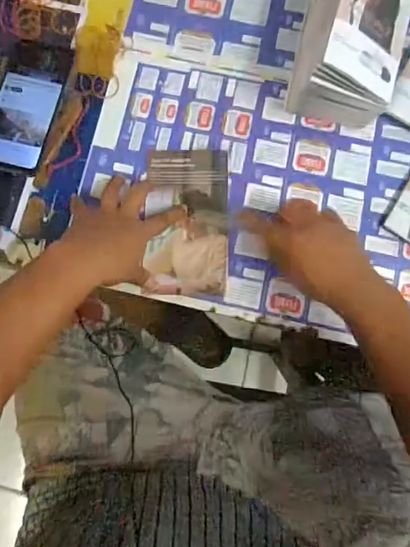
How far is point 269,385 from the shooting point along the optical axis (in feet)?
4.069

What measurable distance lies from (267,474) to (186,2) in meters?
0.583

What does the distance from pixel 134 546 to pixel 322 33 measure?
539 millimetres

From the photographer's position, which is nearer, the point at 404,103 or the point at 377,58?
the point at 377,58

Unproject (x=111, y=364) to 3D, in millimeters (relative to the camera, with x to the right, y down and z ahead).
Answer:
(-107, 102, 528)

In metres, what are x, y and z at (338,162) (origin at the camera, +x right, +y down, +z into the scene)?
(0.167, -0.140, 0.566)

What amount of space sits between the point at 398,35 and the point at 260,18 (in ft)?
0.586

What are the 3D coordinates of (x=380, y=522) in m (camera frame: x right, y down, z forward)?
(0.170, 0.240, 0.481)

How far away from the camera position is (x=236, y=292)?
0.544 metres

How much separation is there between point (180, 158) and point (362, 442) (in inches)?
14.82

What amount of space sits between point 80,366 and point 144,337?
91 mm

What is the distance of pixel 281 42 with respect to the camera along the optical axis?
1.889ft

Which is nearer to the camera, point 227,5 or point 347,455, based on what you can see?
point 347,455

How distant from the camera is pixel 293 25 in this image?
578 mm

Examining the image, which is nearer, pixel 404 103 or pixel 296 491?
pixel 296 491

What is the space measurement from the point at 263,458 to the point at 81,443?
19.4 cm

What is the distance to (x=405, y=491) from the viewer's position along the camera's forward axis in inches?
19.38

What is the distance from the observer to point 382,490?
0.492 metres

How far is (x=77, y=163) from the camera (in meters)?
0.549

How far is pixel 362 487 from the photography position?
1.621 feet

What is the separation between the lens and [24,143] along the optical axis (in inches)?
19.38
